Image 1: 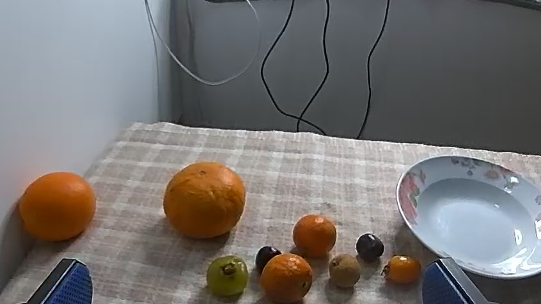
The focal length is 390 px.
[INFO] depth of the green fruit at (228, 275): 28.2 centimetres
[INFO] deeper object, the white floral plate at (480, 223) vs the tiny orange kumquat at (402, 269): the white floral plate
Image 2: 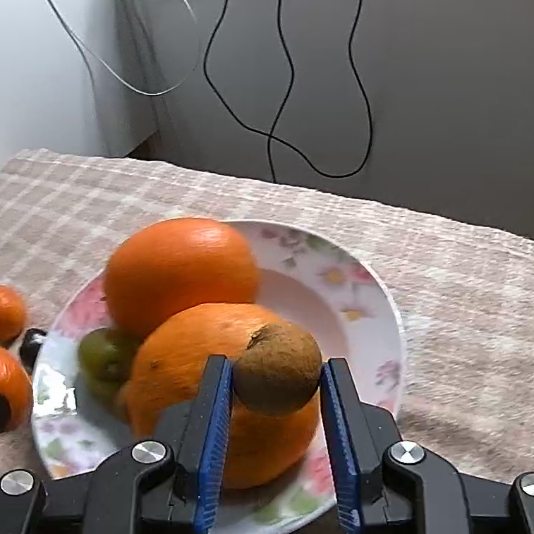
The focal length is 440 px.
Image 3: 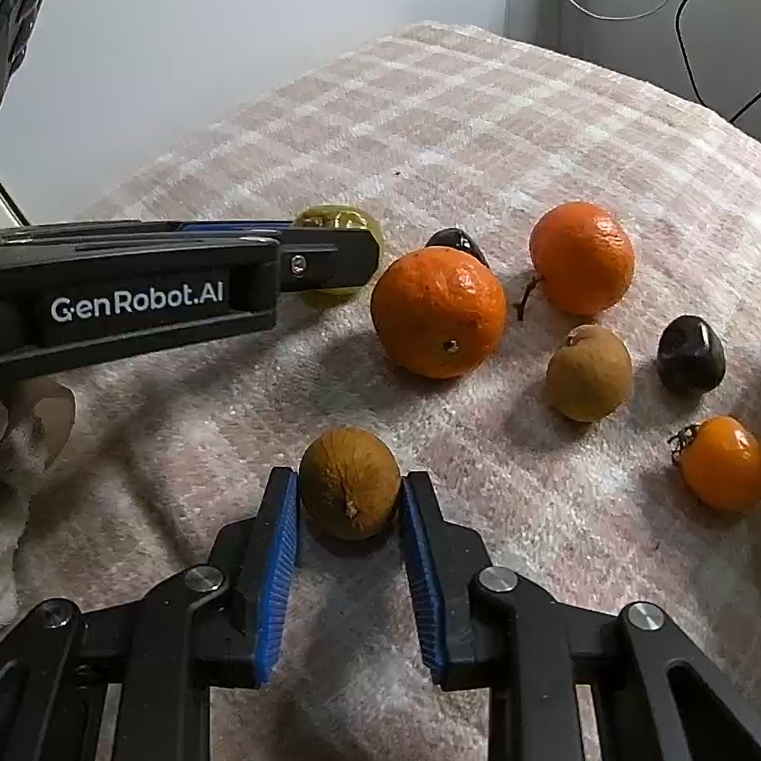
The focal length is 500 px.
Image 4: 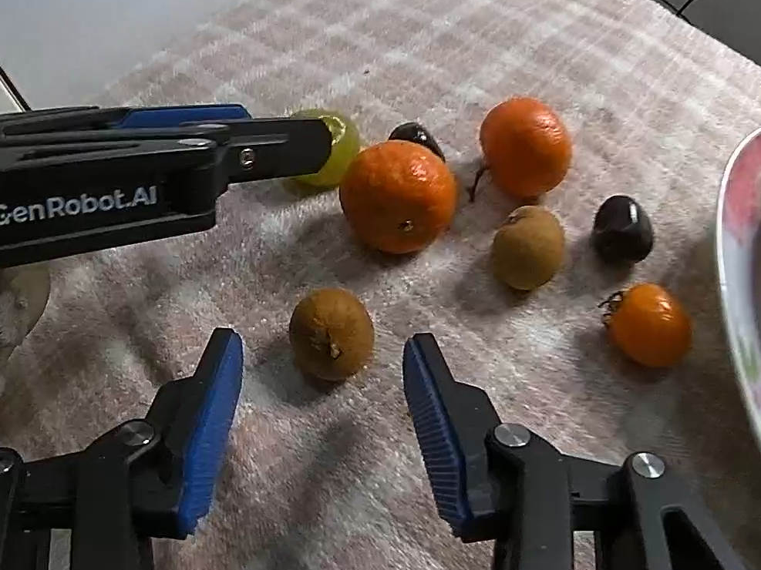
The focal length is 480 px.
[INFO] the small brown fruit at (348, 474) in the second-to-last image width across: 2.4 centimetres
